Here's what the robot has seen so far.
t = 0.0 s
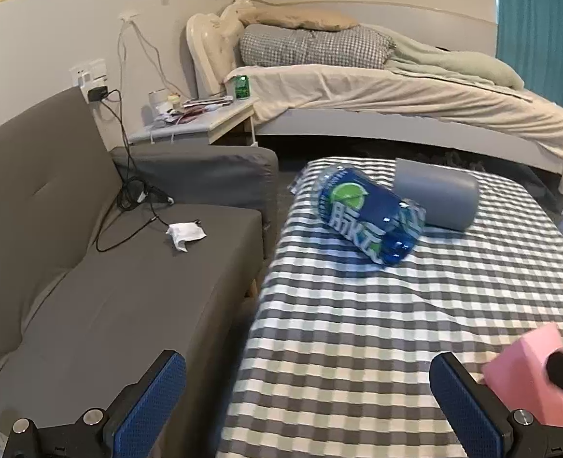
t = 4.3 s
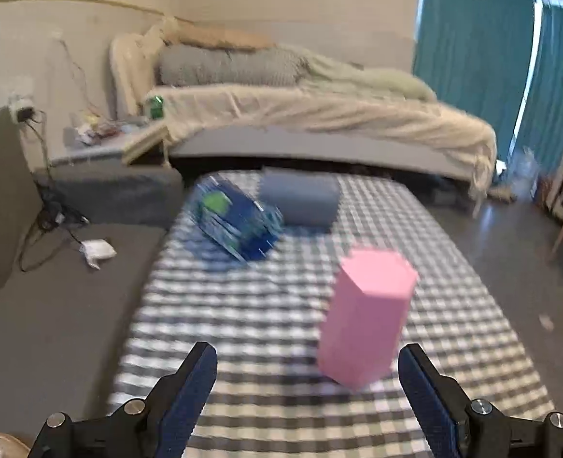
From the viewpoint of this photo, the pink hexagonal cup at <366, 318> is 6.7 inches away.
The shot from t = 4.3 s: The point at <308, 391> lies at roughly 7.9 inches from the camera.
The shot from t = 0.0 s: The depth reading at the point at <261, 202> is 31.0 inches.
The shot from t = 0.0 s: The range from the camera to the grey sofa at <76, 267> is 26.1 inches.
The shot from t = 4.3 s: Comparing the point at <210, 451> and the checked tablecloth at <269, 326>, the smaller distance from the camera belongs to the point at <210, 451>.
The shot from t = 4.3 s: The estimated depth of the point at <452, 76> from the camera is 97.9 inches.
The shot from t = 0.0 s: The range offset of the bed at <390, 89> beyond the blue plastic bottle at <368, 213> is 37.8 inches.
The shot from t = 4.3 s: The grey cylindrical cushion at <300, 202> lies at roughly 14.6 inches from the camera.
